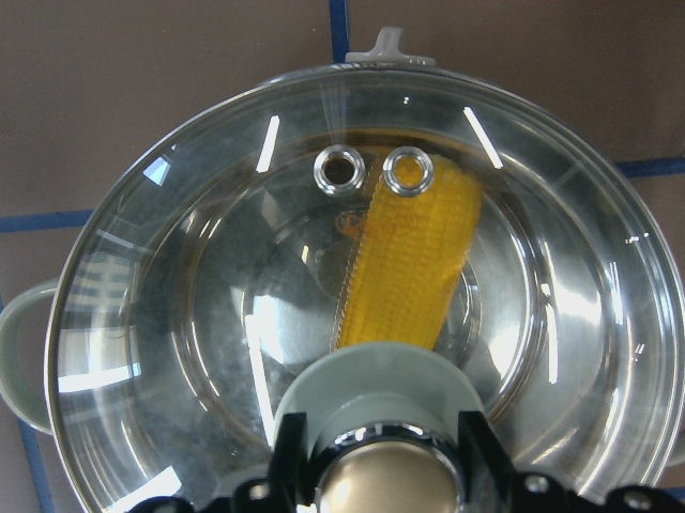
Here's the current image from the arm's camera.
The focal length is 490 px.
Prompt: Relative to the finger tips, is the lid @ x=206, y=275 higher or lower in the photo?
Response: higher

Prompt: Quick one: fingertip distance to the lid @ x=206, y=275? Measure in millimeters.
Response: 124 millimeters

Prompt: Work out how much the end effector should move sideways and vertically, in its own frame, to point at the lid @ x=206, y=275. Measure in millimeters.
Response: left: 80 millimeters, then up: 42 millimeters

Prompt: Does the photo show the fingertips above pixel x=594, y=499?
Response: yes

